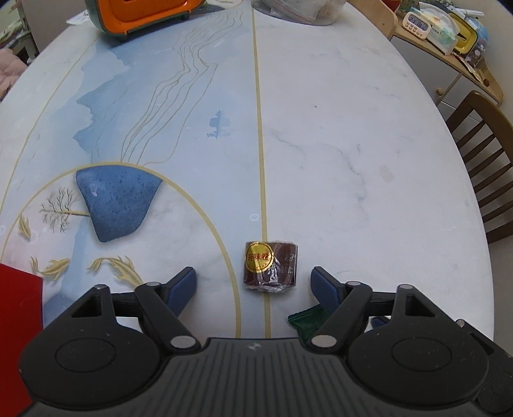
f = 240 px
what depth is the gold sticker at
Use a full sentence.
The camera sees the gold sticker at a depth of 14.7cm.
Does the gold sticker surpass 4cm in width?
no
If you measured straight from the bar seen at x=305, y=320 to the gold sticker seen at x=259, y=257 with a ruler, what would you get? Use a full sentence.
As the crow flies, the bar to the gold sticker is 5.4cm.
